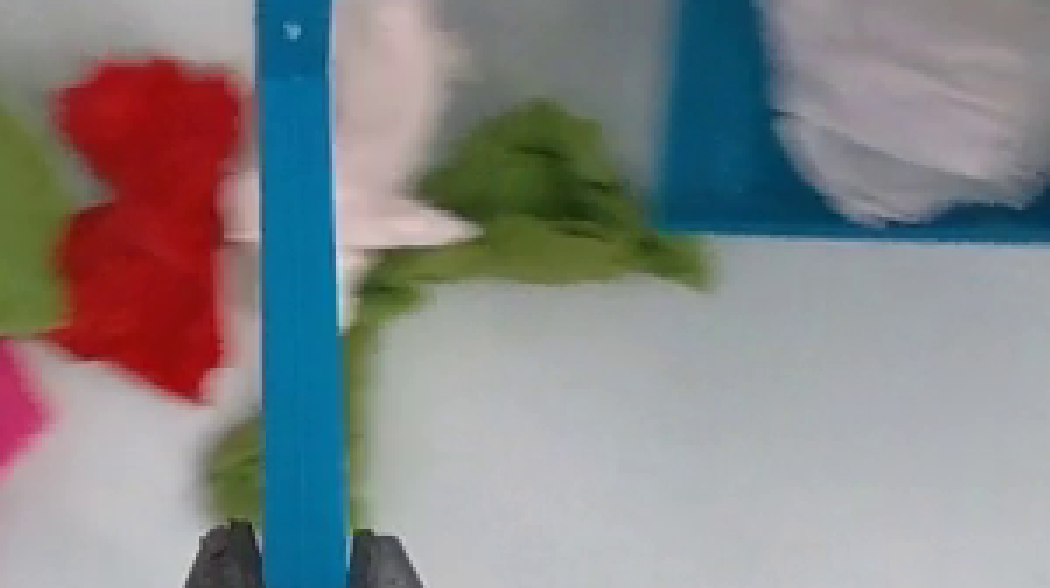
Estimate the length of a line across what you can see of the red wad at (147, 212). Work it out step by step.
True size ≈ 7.8 cm
Endpoints: (142, 378), (152, 60)
Apparent size = √((152 − 142)² + (378 − 60)²) = 318 px
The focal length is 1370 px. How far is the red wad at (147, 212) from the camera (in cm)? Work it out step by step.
Distance from the camera = focal length × true size ÷ apparent size = 1370 × 7.8 ÷ 318 = 33.6 cm
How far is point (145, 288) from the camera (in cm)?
34.0
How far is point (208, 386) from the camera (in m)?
0.335
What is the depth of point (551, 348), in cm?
34.3
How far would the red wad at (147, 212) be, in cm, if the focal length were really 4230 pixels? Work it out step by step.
Distance from the camera = focal length × true size ÷ apparent size = 4230 × 7.8 ÷ 318 = 103.8 cm
